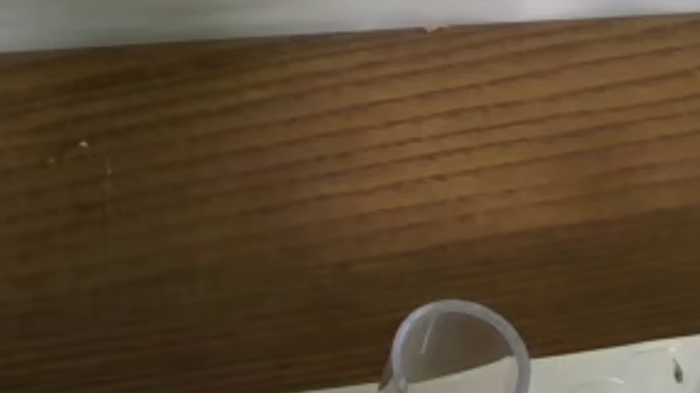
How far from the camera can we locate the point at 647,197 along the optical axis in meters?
0.250

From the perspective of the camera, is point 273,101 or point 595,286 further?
point 273,101

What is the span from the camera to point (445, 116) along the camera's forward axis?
260 millimetres

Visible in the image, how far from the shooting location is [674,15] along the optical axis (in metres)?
0.287

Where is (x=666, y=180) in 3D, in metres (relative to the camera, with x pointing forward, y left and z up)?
(0.253, -0.105, 0.005)

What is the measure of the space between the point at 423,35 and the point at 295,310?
0.358 ft

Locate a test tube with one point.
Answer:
(460,367)

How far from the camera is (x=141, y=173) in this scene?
0.246 m

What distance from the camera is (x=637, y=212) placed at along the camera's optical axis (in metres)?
0.247

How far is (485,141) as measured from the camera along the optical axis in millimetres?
257

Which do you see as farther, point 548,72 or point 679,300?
point 548,72

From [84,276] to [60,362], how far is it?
0.081 feet

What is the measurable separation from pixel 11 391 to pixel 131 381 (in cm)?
3.0

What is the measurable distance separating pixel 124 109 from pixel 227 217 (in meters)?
0.050

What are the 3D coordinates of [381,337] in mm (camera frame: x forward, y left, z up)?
(224, -10, -40)

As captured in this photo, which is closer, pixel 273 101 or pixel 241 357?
pixel 241 357

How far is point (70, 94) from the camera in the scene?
25.8cm

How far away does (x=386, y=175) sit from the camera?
24.9cm
